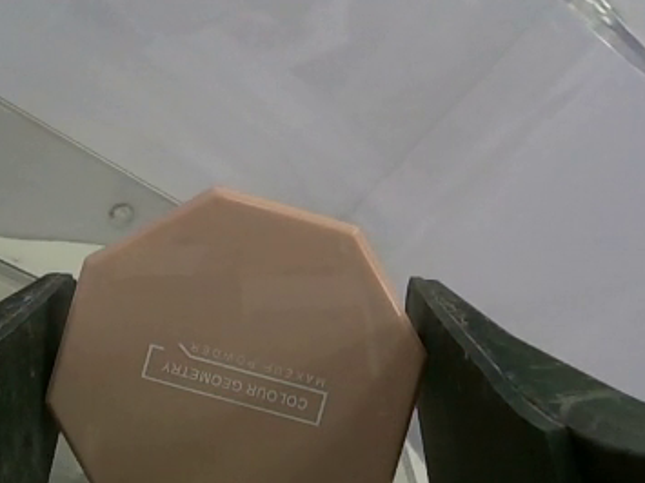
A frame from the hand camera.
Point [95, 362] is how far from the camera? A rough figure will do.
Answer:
Approximately 12 cm.
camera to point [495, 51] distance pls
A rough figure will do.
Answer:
Close to 67 cm.
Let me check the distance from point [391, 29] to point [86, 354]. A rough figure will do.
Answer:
Straight line: 47 cm.
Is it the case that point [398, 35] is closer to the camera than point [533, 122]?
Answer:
Yes
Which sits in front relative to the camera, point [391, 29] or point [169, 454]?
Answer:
Pretty sure it's point [169, 454].
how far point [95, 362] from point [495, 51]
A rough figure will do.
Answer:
That's roughly 62 cm.
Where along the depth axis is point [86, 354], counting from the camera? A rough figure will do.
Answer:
Around 12 cm.
